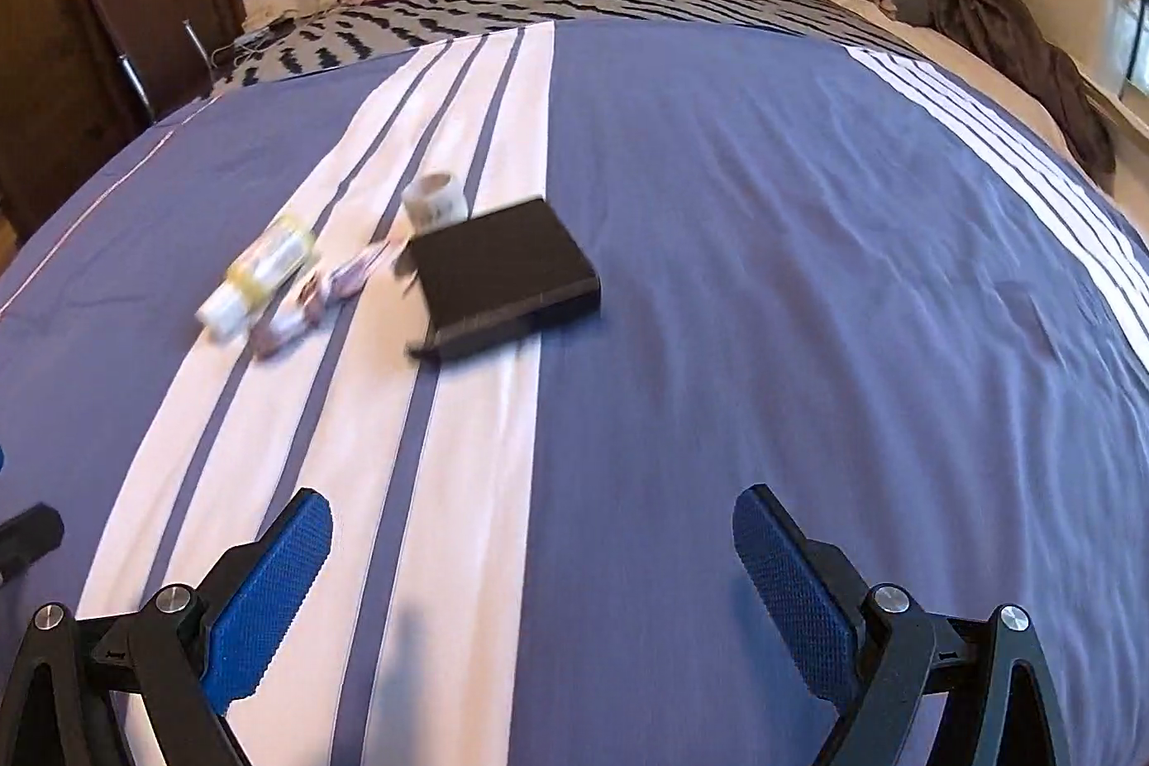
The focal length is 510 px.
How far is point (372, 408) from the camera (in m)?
0.207
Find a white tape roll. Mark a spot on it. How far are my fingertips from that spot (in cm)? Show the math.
Where the fingertips would meet: pixel (530, 496), depth ≈ 12.9 cm
White tape roll: pixel (435, 197), depth ≈ 26.7 cm
Ahead = object depth - fingertip depth = 26.7 - 12.9 = 13.8 cm
Right of the fingertips ≈ -5.1 cm
Down from the fingertips ≈ -12.4 cm
Total distance = √(ahead² + right² + down²) = √(13.8² + (-5.1)² + (-12.4)²) = 19.2 cm
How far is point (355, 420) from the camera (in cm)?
20.3
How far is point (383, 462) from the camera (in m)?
0.187
